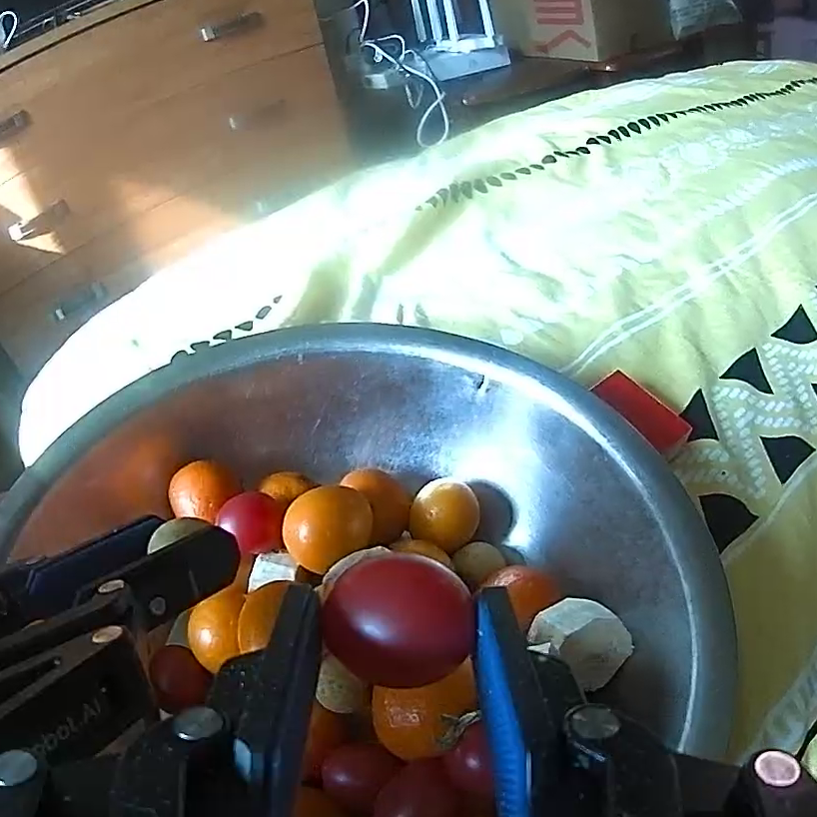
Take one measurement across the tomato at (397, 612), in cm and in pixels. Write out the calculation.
Physical size ≈ 2.7 cm
Opposite edges: (393, 550), (402, 689)
Size in pixels = √((402 - 393)² + (689 - 550)²) = 139 px
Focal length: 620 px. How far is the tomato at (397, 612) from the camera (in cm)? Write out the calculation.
Depth = focal length × physical size / size in pixels = 620 × 2.7 / 139 = 12.0 cm
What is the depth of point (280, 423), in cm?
29.2
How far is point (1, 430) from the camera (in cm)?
104.0
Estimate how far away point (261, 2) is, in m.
0.84
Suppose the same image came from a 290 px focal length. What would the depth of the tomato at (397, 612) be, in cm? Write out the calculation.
Depth = focal length × physical size / size in pixels = 290 × 2.7 / 139 = 5.6 cm
